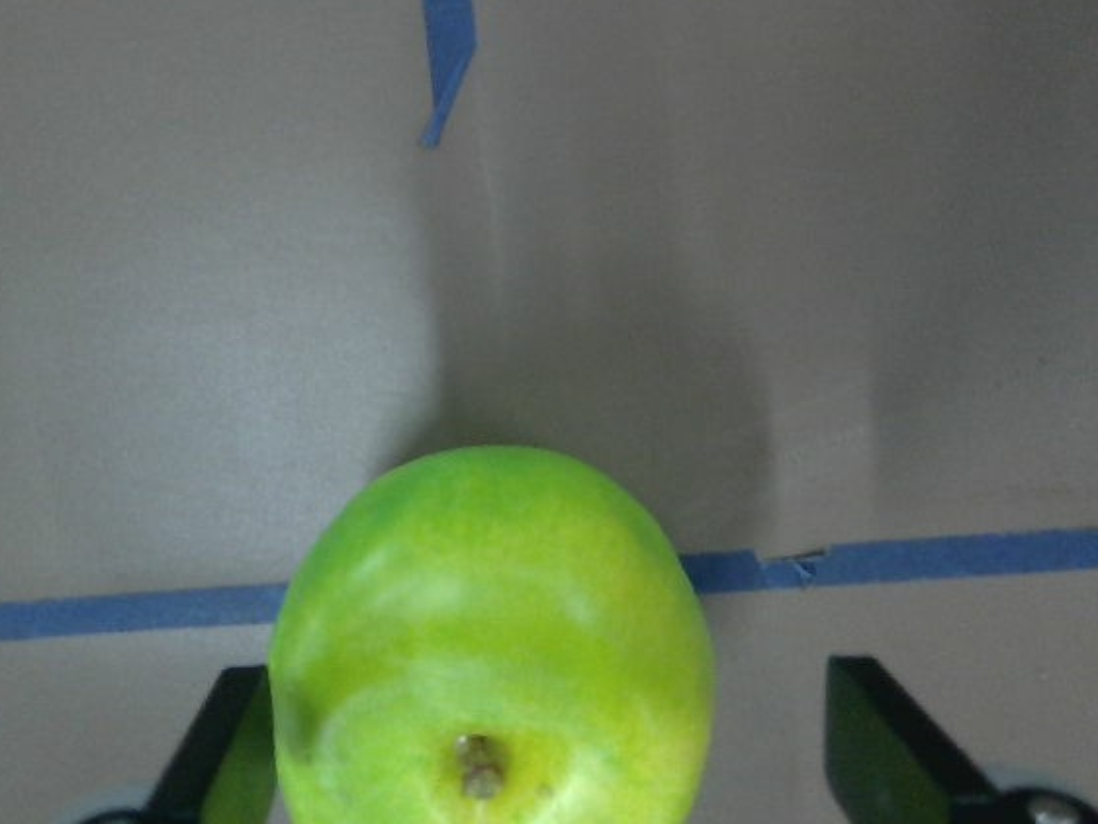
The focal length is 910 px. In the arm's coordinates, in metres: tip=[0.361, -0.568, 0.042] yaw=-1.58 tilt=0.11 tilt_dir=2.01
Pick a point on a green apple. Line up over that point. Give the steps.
Green apple: pixel (492, 642)
Going straight down, the gripper lands at: (542, 682)
Error right in the image ≈ -0.007 m
Error up in the image ≈ 0.017 m
Image right, in the arm's axes = (cos(yaw), sin(yaw)) = (cos(-1.58), sin(-1.58)) = (-0.009, -1.000)
Image up, in the arm's axes = (-sin(yaw), cos(yaw)) = (1.000, -0.009)
Move = error right * image right + error up * image up = -0.007 * (-0.009, -1.000) + 0.017 * (1.000, -0.009) = (0.017, 0.007) m
Target = tip + move = (0.361, -0.568) + (0.017, 0.007) = (0.378, -0.561) m
Distance to move = sqrt(0.017^2 + 0.007^2) = 0.018 m
Already lined up (within 0.02 m)? 0.018 < 0.02, so yes
